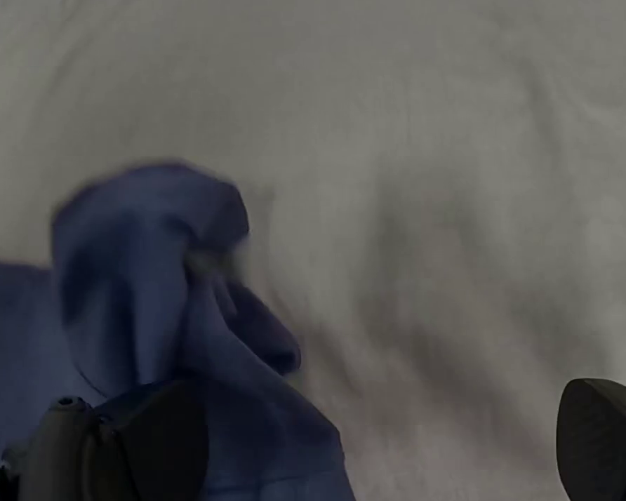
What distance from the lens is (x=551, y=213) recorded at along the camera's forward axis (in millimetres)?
154

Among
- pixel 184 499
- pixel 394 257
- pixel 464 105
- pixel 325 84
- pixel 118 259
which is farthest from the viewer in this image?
pixel 325 84

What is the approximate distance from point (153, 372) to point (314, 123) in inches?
6.31

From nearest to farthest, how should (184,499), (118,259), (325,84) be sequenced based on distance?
(184,499) → (118,259) → (325,84)

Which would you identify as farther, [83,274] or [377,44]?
[377,44]

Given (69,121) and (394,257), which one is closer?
(394,257)

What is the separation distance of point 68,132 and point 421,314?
26.7 centimetres

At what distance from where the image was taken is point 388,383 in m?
0.137

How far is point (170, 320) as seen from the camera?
0.090 m

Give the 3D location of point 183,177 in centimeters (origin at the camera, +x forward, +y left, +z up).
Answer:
(10.5, 3.6, 1.9)

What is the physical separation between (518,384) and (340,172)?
12.3cm

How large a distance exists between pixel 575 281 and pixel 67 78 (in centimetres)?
40.6

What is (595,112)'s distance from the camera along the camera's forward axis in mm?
178

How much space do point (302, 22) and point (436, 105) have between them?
0.143 meters

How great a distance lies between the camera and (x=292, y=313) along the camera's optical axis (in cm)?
15.7

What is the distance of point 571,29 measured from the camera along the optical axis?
223mm

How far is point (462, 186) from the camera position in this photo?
171mm

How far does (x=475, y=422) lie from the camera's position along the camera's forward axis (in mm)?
123

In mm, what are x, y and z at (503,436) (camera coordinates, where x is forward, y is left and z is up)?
(118, -62, -67)

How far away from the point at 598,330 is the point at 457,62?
0.180m

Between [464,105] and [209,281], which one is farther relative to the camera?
[464,105]

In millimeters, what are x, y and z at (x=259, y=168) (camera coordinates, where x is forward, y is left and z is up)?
(199, 28, 41)

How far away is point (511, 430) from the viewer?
119 millimetres
